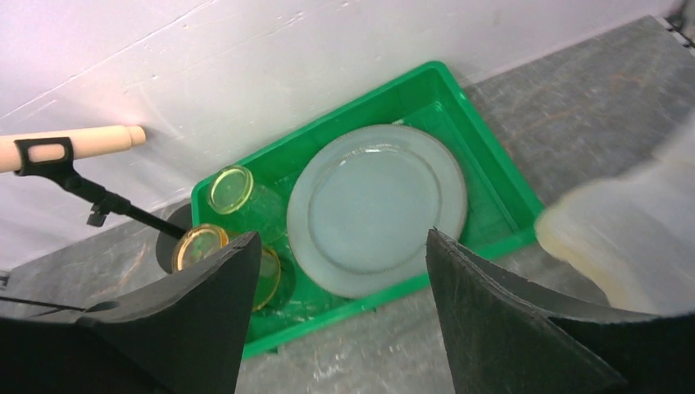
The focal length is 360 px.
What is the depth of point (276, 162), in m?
0.486
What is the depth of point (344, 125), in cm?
46.4
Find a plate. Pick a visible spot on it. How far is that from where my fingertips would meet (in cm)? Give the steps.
Where the fingertips would meet: at (342, 238), depth ≈ 14.9 cm
Plate: at (379, 189), depth ≈ 43.2 cm
Forward = object depth − fingertip depth = 43.2 − 14.9 = 28.3 cm
Right of the fingertips ≈ 4.3 cm
Down from the fingertips ≈ -2.7 cm
Total distance = √(forward² + right² + down²) = √(28.3² + 4.3² + (-2.7)²) = 28.8 cm
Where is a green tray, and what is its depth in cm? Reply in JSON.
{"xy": [420, 100], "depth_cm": 46.3}
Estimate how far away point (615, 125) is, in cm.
37.8
